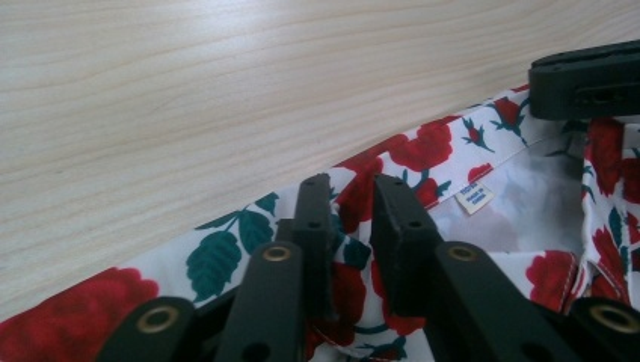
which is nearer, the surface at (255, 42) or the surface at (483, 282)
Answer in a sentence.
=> Of the surface at (483, 282) and the surface at (255, 42), the one nearer the lens is the surface at (483, 282).
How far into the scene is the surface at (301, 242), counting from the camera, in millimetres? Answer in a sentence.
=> In this image, the depth of the surface at (301, 242) is roughly 76 mm.
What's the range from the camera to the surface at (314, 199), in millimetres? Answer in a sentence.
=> The surface at (314, 199) sits 89 mm from the camera.
